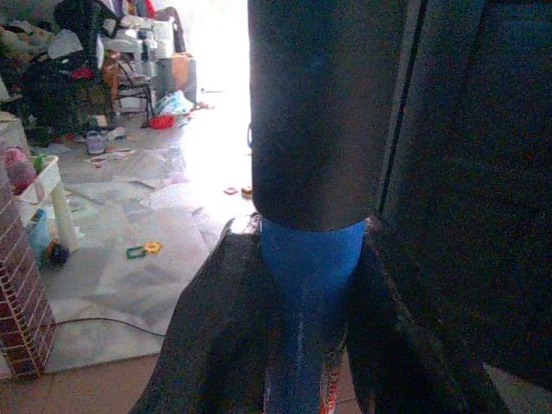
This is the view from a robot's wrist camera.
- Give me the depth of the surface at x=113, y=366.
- approximately 94.5 cm
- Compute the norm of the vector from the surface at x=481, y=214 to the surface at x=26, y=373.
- approximately 120.9 cm
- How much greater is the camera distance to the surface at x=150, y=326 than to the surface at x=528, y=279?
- approximately 21.3 cm
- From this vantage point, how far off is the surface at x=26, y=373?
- approximately 89.7 cm
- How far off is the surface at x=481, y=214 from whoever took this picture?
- approximately 86.7 cm
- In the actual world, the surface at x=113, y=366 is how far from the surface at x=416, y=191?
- approximately 93.4 cm
